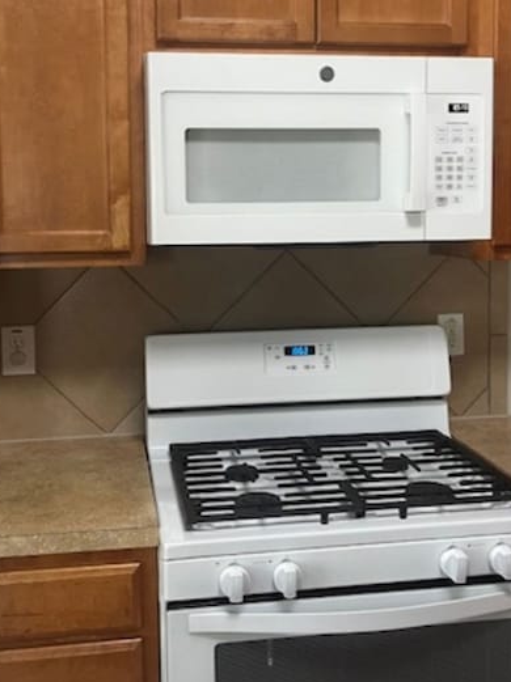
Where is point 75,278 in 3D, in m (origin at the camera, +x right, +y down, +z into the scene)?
(-0.45, -0.16, 1.90)

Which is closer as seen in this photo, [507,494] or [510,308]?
[507,494]

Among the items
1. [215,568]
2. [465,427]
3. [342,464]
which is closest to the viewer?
[215,568]

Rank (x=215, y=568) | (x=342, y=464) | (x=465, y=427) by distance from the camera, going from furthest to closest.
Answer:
(x=465, y=427) → (x=342, y=464) → (x=215, y=568)

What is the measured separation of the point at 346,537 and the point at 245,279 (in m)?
0.77

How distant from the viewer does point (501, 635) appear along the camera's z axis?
4.97ft

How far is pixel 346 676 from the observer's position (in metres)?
1.46

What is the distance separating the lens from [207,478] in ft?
5.37

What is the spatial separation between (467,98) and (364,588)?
3.23ft

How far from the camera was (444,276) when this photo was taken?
81.3 inches

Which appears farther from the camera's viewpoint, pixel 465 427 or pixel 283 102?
pixel 465 427

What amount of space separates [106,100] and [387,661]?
119 cm

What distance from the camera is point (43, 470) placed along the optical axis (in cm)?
174

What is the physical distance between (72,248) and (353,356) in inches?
28.9

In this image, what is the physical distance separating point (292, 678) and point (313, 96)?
110 cm

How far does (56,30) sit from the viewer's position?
1481 millimetres

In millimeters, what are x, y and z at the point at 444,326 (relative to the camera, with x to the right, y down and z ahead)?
(502, -41, 2079)

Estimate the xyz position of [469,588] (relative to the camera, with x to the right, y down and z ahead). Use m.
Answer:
(0.39, 0.45, 1.49)

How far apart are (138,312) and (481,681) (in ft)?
3.56

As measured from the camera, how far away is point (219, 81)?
1.48m

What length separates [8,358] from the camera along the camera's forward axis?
6.23ft

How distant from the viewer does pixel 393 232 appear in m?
1.61
